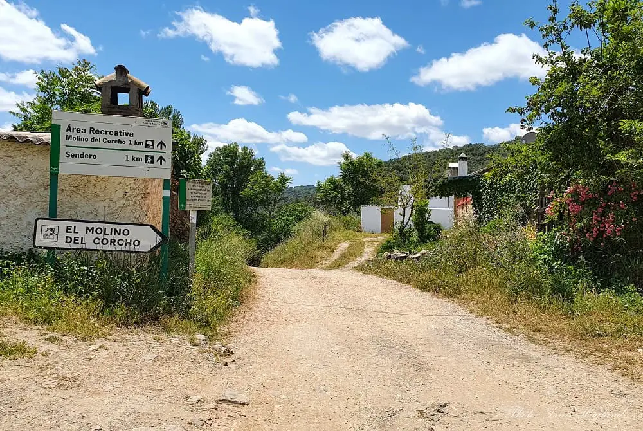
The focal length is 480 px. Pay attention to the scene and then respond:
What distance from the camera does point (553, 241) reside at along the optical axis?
1000 cm

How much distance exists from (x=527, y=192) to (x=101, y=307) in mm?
10776

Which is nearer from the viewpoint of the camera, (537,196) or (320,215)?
(537,196)

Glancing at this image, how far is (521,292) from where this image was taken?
860 cm

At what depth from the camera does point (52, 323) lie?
216 inches

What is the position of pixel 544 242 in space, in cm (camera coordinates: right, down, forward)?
(474, 57, 1022)

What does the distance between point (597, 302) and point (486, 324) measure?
1.66m

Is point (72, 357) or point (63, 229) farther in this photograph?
point (63, 229)

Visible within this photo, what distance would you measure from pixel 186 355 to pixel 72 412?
176 cm

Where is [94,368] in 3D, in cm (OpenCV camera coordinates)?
(-214, 145, 454)

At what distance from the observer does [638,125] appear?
6.56 meters

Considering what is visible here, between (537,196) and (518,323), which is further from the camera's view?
(537,196)

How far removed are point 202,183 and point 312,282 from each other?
5.62 m

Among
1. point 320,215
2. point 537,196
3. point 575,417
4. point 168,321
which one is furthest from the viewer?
point 320,215

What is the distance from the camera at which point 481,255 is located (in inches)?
440

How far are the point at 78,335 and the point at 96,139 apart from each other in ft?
10.2

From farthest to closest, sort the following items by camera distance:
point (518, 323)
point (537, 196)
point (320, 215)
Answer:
point (320, 215), point (537, 196), point (518, 323)

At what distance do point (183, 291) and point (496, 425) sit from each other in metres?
4.65

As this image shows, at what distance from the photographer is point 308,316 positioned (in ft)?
26.9

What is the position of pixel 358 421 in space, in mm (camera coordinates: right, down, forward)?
(303, 1684, 3953)

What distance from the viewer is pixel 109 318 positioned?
5965mm

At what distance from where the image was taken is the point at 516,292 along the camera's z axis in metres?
8.72

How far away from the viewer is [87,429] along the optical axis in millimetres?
3385
